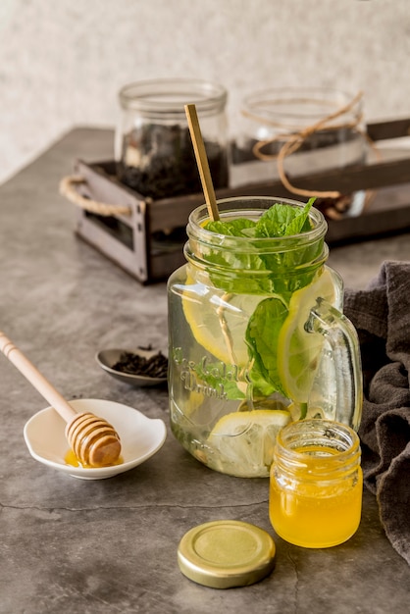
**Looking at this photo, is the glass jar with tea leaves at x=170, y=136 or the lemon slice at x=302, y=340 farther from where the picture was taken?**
glass jar with tea leaves

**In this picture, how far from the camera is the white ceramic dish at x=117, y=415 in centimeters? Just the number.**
72.9

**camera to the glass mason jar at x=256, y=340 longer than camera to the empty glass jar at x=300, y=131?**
Nope.

